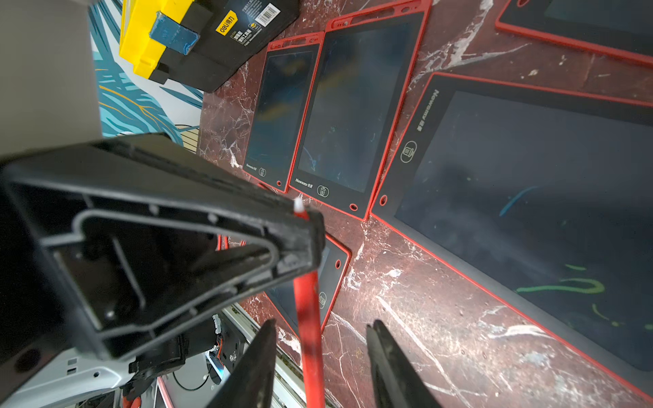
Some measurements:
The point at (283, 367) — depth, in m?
Depth: 0.338 m.

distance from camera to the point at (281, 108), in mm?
Somewhere near 378 mm.

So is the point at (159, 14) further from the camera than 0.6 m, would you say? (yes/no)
No.

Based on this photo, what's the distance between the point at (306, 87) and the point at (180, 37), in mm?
It comes to 237 mm.

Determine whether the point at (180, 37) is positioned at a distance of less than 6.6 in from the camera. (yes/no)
No.

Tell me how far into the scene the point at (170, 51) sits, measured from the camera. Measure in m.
0.415 m from the camera.

